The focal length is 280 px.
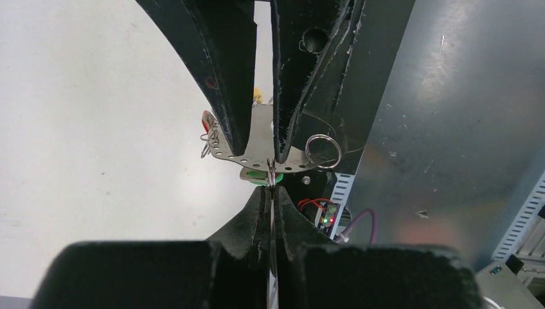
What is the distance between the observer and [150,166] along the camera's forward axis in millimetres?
437

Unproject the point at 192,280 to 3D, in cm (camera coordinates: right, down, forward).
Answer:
(-0.9, 1.4, 3.1)

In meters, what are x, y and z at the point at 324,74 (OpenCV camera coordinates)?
(0.069, -0.118, 0.398)

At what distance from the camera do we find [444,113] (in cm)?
43.1

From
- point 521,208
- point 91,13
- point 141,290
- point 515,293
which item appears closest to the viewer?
point 141,290

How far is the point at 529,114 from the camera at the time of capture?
1.445 ft

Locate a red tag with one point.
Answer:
(207, 123)

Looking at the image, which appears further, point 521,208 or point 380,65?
point 521,208

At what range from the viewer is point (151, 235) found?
48.8 centimetres

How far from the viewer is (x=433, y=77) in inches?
16.09

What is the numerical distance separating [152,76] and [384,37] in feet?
1.069

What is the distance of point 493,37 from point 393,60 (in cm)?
14.7

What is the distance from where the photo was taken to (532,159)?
0.473 metres

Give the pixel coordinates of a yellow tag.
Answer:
(257, 96)

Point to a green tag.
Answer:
(257, 176)

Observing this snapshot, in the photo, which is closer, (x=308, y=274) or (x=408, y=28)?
(x=308, y=274)

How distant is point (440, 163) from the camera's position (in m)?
0.466

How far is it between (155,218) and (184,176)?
0.100 metres

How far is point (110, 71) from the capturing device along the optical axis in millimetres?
378

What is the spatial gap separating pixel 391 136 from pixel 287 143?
1.180 feet
